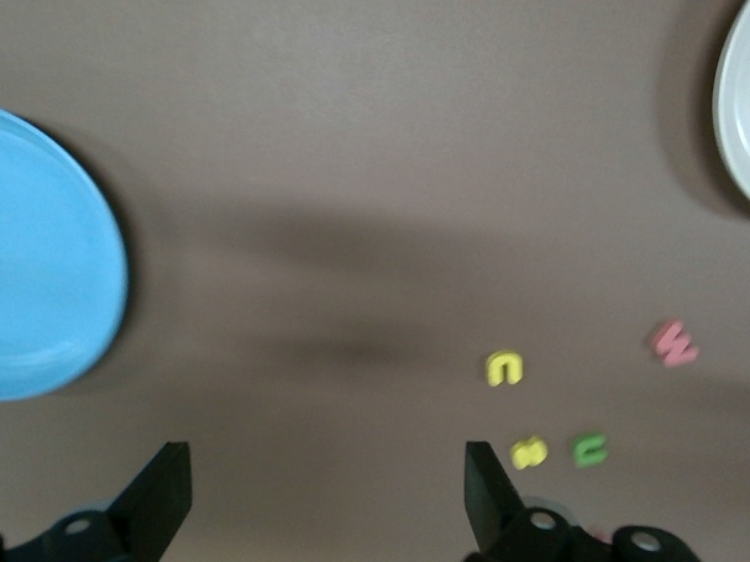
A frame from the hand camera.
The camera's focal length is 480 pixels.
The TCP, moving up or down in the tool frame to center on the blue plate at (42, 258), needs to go 5.7cm up.
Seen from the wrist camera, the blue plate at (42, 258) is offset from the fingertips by 20.4cm to the left.
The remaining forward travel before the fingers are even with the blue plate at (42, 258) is 16.3cm.
